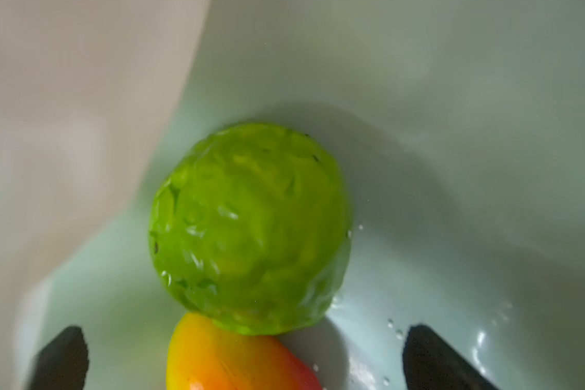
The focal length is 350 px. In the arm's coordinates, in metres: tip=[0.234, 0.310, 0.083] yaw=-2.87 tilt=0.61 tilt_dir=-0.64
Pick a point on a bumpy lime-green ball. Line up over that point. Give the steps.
Bumpy lime-green ball: pixel (250, 228)
Spot straight below the gripper: (255, 327)
Gap right in the picture: about 0.002 m
Gap up in the picture: about 0.031 m
Picture right, in the arm's axes = (cos(yaw), sin(yaw)) = (cos(-2.87), sin(-2.87)) = (-0.963, -0.268)
Picture up, in the arm's axes = (-sin(yaw), cos(yaw)) = (0.268, -0.963)
Move = gap right * picture right + gap up * picture up = 0.002 * (-0.963, -0.268) + 0.031 * (0.268, -0.963) = (0.006, -0.030) m
Goal = tip + move = (0.234, 0.310) + (0.006, -0.030) = (0.240, 0.280) m
Length of the move = sqrt(0.006^2 + (-0.030)^2) = 0.031 m
Lined up to begin with (within 0.02 m)? 0.031 >= 0.02, so no
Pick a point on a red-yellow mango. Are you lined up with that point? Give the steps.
Red-yellow mango: pixel (242, 383)
Spot straight below the gripper: (255, 327)
Gap right in the picture: about -0.011 m
Gap up in the picture: about -0.030 m
Picture right, in the arm's axes = (cos(yaw), sin(yaw)) = (cos(-2.87), sin(-2.87)) = (-0.963, -0.268)
Picture up, in the arm's axes = (-sin(yaw), cos(yaw)) = (0.268, -0.963)
Move = gap right * picture right + gap up * picture up = -0.011 * (-0.963, -0.268) + (-0.030) * (0.268, -0.963) = (0.003, 0.032) m
Goal = tip + move = (0.234, 0.310) + (0.003, 0.032) = (0.237, 0.342) m
Length of the move = sqrt(0.003^2 + 0.032^2) = 0.032 m
Lined up (within 0.02 m)? 0.032 >= 0.02, so no
